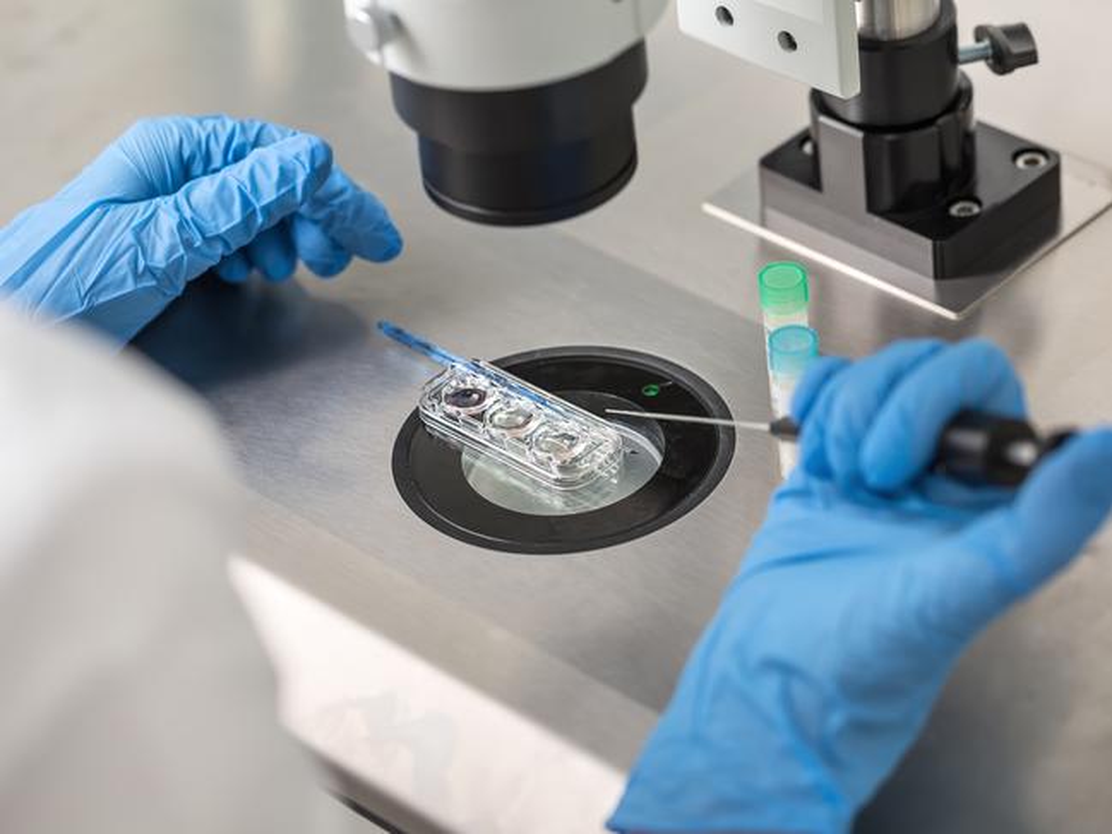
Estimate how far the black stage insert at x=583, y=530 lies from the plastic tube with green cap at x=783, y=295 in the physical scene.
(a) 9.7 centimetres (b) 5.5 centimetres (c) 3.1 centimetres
(a)
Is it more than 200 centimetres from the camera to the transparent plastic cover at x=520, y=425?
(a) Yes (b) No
(b)
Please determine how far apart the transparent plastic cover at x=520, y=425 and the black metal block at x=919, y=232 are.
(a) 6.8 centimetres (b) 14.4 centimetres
(b)
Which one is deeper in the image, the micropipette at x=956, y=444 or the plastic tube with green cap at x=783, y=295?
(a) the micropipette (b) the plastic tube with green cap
(b)
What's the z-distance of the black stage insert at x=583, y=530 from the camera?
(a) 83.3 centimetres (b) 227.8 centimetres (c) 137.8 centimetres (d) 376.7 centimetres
(a)
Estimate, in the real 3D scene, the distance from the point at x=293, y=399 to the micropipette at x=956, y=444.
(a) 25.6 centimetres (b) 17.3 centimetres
(a)
